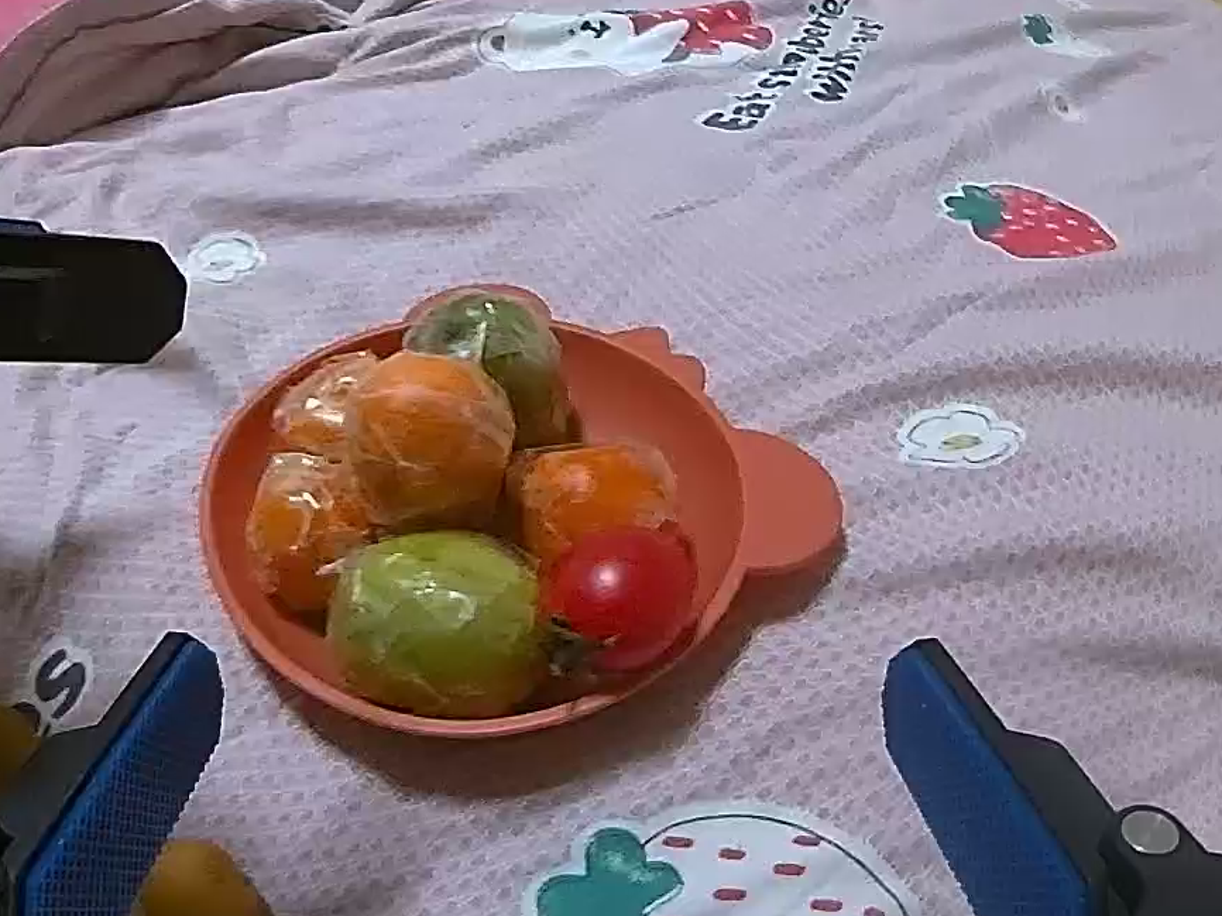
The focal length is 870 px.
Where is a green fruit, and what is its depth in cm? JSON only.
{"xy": [431, 627], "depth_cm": 16.7}
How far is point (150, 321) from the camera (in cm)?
12.0
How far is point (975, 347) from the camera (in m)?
0.243
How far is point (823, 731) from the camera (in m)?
0.168
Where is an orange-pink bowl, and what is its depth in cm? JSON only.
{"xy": [759, 505], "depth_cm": 19.9}
